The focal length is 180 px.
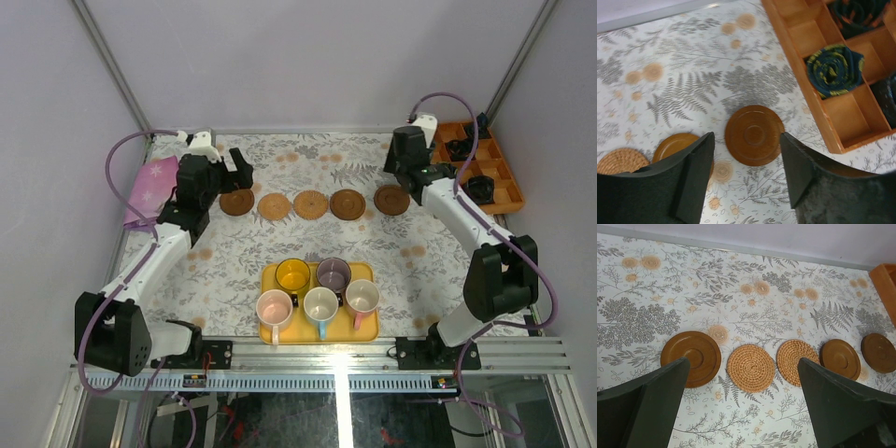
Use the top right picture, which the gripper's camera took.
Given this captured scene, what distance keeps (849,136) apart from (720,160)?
23.7 cm

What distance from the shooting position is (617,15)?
1.223 feet

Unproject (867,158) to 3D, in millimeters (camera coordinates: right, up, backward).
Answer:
(216, -79, -327)

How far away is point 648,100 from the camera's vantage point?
352mm

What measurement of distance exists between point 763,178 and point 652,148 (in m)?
0.210

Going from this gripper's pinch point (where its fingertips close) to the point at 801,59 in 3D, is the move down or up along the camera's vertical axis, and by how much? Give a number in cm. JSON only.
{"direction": "up", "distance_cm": 11.2}

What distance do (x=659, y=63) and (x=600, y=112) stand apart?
0.144 meters

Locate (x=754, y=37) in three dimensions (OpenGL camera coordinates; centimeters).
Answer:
(1.4, 15.8, -37.3)

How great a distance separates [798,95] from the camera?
0.350 metres

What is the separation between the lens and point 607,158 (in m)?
0.329

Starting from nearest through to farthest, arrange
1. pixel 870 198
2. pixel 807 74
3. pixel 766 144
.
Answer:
1. pixel 870 198
2. pixel 807 74
3. pixel 766 144

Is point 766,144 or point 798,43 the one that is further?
point 798,43

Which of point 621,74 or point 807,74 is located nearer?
point 807,74

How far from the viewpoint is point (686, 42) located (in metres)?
0.373

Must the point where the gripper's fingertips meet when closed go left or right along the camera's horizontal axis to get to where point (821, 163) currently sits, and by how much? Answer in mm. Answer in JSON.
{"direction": "right", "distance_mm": 34}

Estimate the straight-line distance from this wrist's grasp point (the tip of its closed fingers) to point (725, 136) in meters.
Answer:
0.184

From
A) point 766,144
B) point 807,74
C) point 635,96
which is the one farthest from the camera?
point 635,96

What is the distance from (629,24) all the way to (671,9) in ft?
0.317

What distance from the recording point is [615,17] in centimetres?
37.3

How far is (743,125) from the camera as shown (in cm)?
33.1

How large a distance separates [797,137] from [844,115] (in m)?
0.098

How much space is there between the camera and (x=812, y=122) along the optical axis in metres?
0.340

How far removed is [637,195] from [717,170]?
0.940ft

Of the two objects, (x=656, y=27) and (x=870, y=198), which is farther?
(x=656, y=27)

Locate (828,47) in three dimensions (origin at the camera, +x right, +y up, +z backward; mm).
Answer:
(135, 112, -305)

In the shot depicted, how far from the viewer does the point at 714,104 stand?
0.349 metres

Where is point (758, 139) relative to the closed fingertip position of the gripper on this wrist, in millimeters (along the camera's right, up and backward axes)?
(18, -26, -178)
